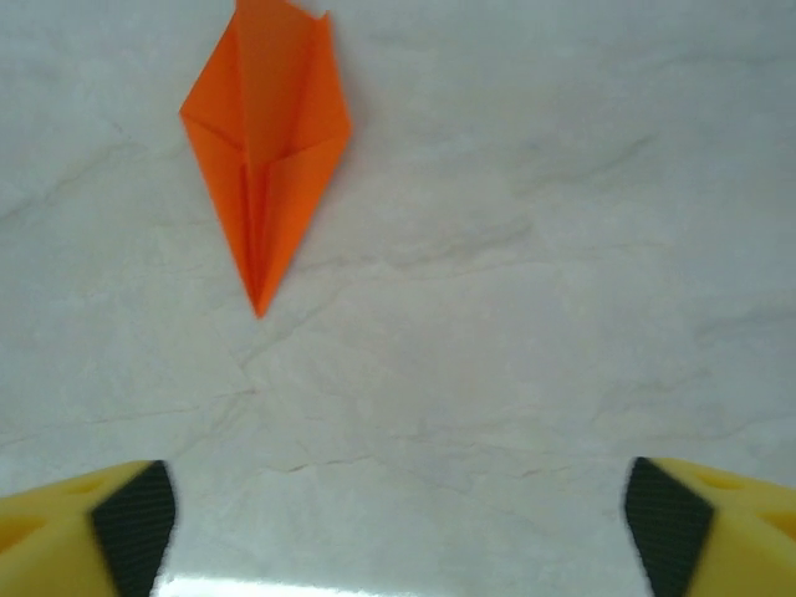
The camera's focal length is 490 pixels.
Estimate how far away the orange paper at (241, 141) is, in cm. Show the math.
Physical size ≈ 10.1 cm
Endpoints: (181, 112), (328, 182)
Size in pixels = √((328 − 181)² + (182 − 112)²) = 163 px
Depth = focal length × physical size ÷ size in pixels = 490 × 10.1 ÷ 163 = 30.4 cm
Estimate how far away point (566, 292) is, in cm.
29.9
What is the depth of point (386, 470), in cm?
29.2
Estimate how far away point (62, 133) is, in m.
0.327
